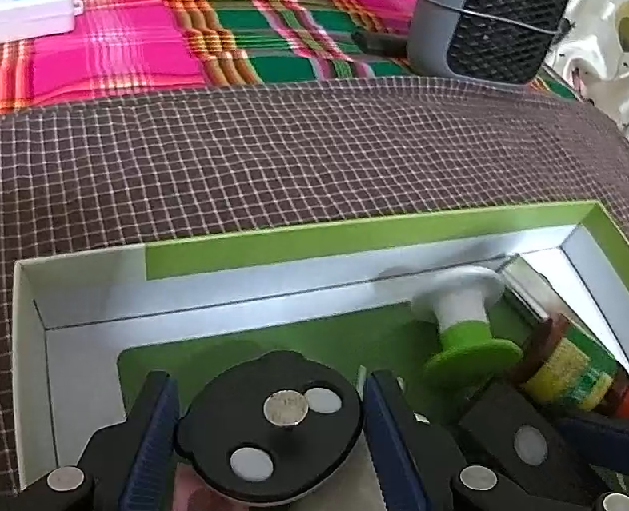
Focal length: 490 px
Seen from the camera, the green-and-white spool at (466,333) lies at a depth of 143 millimetres.
Of the two, the round black disc at (270,437) and the surface at (84,52), the farther is the surface at (84,52).
The surface at (348,300) has a depth from the camera of 174 millimetres.
In this image, the depth of the surface at (89,53) is roughly 240 millimetres.
Out of the surface at (415,183) and the surface at (31,149), the one further from the camera is the surface at (415,183).
